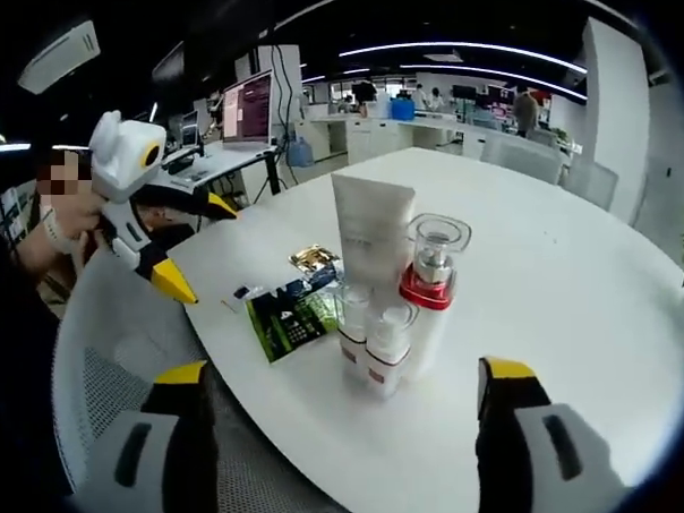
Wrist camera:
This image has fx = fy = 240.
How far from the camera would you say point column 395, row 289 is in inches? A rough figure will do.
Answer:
The distance from the camera to point column 395, row 289 is 6 inches.
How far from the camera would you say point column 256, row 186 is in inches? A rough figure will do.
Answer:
The distance from the camera to point column 256, row 186 is 85 inches.
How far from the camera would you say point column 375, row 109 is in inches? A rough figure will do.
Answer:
The distance from the camera to point column 375, row 109 is 100 inches.
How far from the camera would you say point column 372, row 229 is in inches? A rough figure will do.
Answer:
The distance from the camera to point column 372, row 229 is 6 inches.
